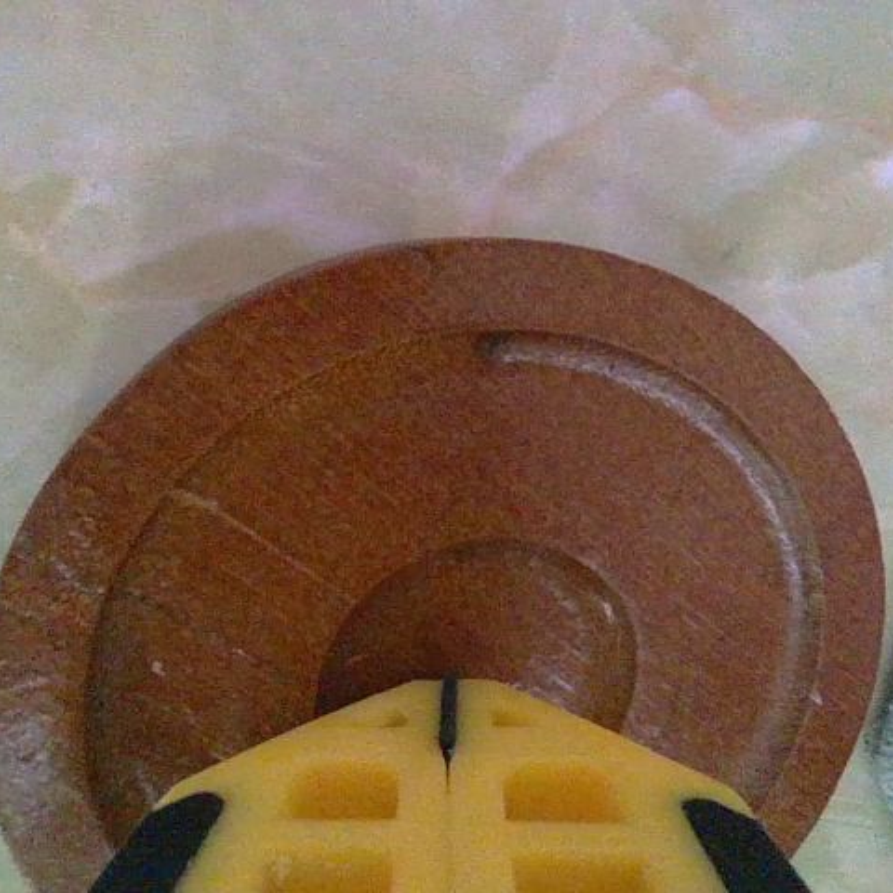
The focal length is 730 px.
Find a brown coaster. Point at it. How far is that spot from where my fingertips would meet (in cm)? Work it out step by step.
Where the fingertips would meet: at (449, 674), depth ≈ 9.5 cm
Brown coaster: at (521, 464), depth ≈ 8.6 cm
Ahead = object depth − fingertip depth = 8.6 − 9.5 = -0.9 cm
Right of the fingertips ≈ 0.8 cm
Down from the fingertips ≈ -2.8 cm
Distance = √(ahead² + right² + down²) = √((-0.9)² + 0.8² + (-2.8)²) = 3.0 cm
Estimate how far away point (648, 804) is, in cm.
6.2
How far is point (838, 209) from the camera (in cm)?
9.1
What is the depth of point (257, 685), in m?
0.086
